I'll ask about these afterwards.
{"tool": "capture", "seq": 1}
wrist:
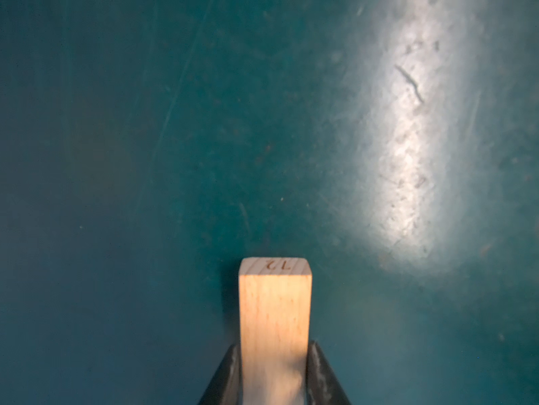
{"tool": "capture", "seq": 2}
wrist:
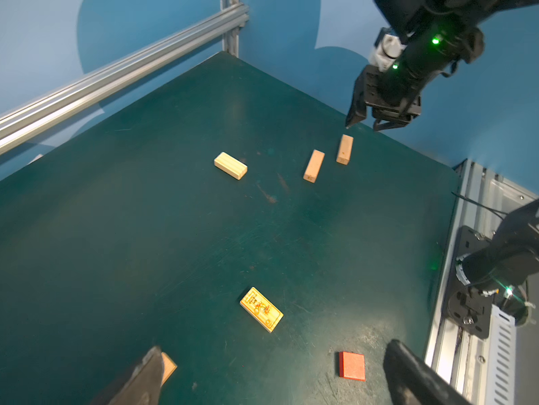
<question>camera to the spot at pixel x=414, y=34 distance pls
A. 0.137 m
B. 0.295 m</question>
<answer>B.</answer>
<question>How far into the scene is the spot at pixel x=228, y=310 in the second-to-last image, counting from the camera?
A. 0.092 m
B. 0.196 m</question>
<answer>A.</answer>
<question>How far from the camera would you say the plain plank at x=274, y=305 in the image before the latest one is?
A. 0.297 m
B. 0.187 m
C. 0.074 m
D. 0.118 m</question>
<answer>C.</answer>
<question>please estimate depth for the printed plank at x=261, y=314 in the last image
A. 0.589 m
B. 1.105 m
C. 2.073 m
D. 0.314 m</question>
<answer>D.</answer>
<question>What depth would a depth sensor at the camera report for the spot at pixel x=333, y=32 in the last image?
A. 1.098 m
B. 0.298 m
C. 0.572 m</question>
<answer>C.</answer>
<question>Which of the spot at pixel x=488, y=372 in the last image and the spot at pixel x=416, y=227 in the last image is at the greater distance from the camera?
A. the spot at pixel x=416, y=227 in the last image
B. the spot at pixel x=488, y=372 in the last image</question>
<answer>A.</answer>
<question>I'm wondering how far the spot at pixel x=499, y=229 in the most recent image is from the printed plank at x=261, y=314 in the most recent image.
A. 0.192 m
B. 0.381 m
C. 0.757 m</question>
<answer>B.</answer>
